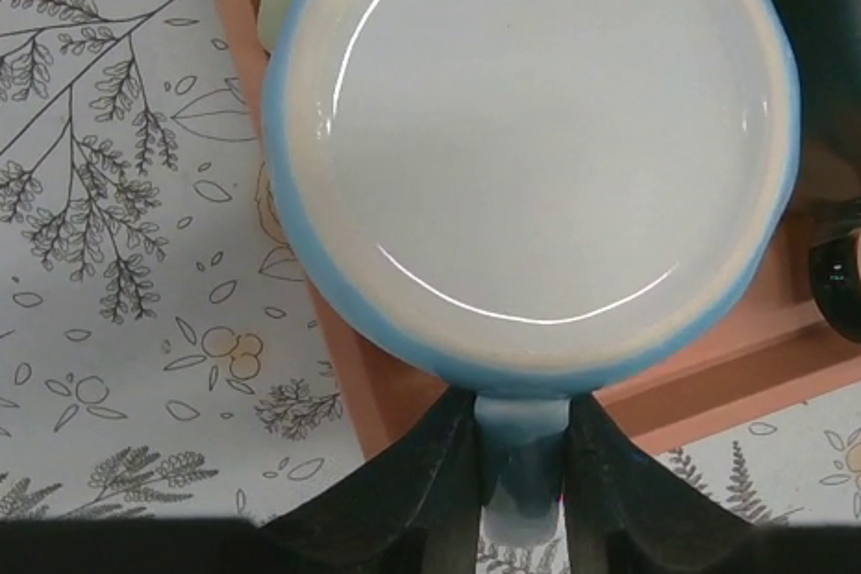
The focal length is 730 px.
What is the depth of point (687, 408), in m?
0.201
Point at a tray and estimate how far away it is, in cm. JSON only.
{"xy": [771, 356], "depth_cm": 21.5}
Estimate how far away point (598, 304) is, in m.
0.105
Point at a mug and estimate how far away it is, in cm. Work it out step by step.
Pixel: (532, 89)
Edge pixels: (334, 306), (768, 2)
Apparent size = sqrt((768 - 334)^2 + (306 - 2)^2) = 530 px
Actual size ≈ 7.6 cm
Depth = focal length * actual size / apparent size = 730 * 7.6 / 530 = 10.5 cm
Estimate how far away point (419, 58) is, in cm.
10.0
